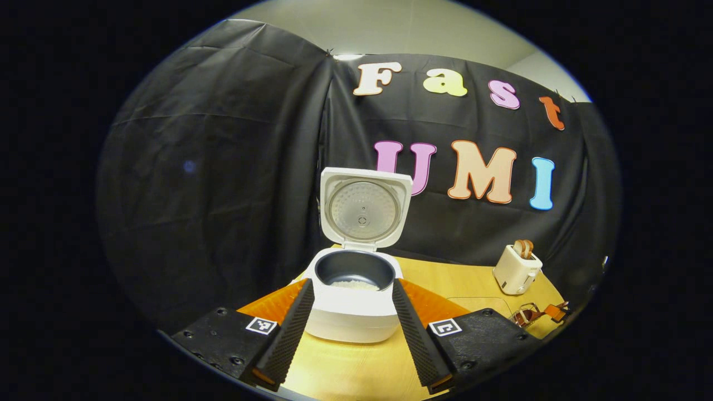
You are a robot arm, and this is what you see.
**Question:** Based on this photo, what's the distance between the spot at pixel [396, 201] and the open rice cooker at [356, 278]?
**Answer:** 27 cm

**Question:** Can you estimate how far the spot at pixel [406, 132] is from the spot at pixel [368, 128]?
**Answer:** 19 cm

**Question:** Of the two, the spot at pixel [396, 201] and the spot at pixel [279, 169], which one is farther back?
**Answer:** the spot at pixel [279, 169]

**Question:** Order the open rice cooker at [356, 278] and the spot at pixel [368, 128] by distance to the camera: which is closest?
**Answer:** the open rice cooker at [356, 278]

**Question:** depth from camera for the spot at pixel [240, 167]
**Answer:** 53 cm

